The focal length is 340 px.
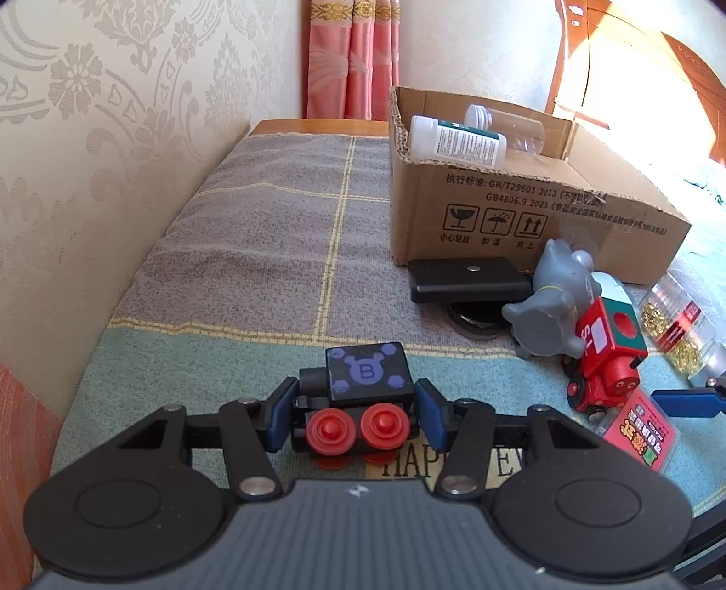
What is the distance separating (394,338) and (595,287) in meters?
0.123

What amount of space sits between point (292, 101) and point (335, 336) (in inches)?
27.45

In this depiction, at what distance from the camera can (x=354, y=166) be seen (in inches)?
12.87

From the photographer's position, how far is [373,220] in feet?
0.875

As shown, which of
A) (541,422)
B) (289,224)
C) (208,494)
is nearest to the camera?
(208,494)

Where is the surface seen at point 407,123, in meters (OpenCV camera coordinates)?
(0.055, -0.208, 0.376)

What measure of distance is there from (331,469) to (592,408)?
0.455 ft

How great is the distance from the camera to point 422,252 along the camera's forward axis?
218 mm

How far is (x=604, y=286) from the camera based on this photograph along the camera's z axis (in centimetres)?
19.9

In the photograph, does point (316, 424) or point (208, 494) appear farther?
point (316, 424)

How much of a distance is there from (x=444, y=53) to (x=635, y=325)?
139.1cm

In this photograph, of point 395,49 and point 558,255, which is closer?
point 558,255

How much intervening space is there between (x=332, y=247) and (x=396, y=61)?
0.999m

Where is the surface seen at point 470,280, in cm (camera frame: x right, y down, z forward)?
(5.9, -0.8, 18.3)

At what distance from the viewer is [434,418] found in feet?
0.348

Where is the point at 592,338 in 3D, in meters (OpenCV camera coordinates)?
(0.122, 0.022, 0.152)

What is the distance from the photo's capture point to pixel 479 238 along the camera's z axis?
20.7 centimetres

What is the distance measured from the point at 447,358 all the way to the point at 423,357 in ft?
0.046

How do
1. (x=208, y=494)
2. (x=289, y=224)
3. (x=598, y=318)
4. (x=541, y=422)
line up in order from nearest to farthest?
1. (x=208, y=494)
2. (x=541, y=422)
3. (x=598, y=318)
4. (x=289, y=224)

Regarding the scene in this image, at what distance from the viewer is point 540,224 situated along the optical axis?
0.644 ft

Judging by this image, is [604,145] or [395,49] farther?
[395,49]

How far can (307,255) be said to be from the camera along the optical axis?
0.234 metres

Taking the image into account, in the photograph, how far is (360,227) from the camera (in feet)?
0.850
